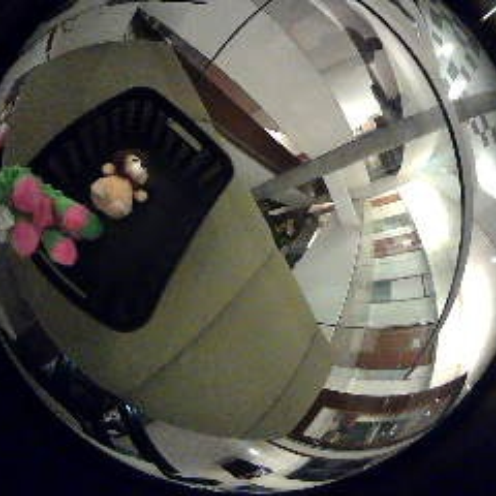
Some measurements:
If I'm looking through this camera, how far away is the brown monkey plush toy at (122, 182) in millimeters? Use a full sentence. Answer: The brown monkey plush toy at (122, 182) is at a depth of 237 mm.
